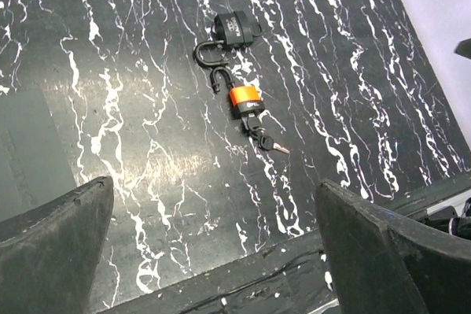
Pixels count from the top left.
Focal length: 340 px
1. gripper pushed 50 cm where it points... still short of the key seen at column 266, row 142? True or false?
False.
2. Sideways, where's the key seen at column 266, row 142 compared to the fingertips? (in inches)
3.0 in to the right.
